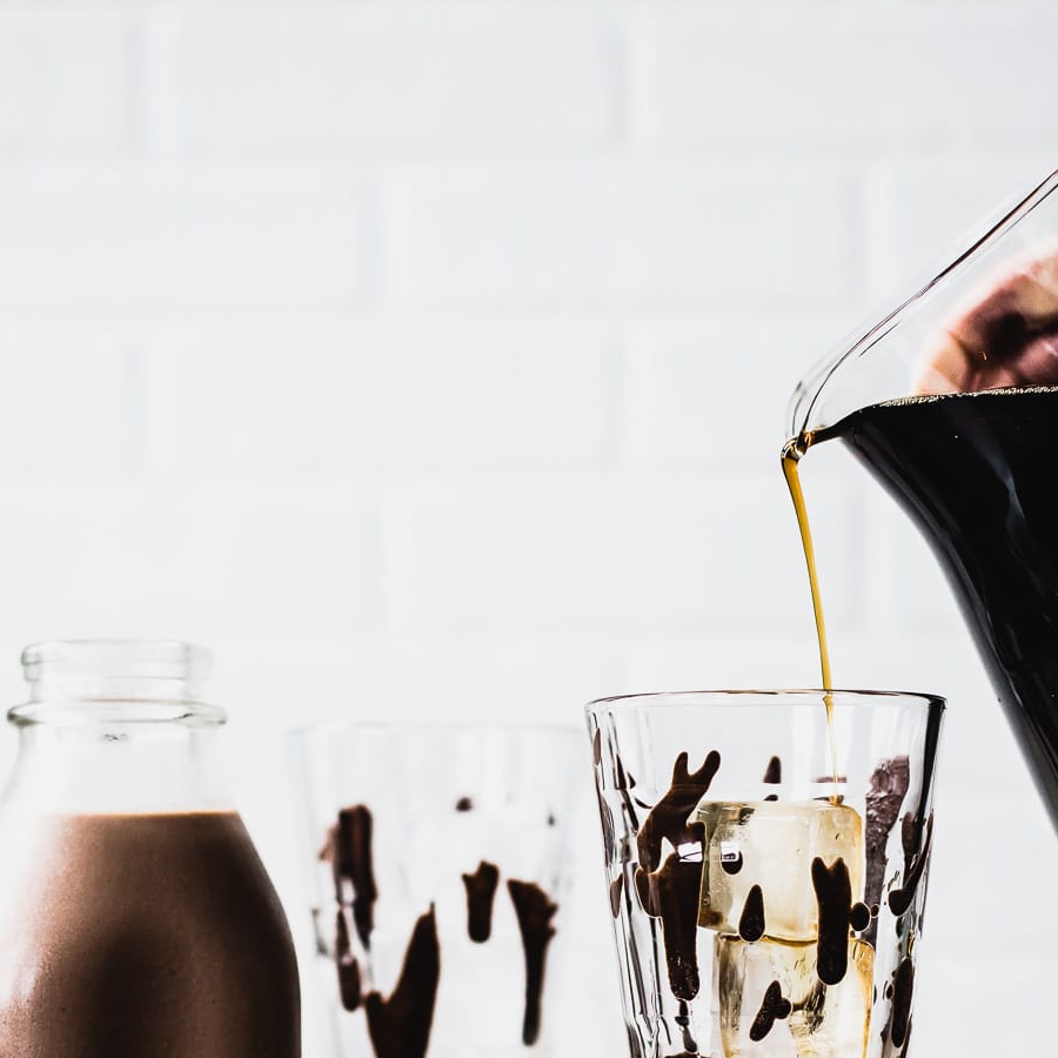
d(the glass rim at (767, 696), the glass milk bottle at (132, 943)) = 159 mm.
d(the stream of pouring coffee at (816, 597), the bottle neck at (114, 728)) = 174 mm.
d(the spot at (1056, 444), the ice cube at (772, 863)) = 113 mm.
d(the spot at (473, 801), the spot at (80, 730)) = 116 mm.
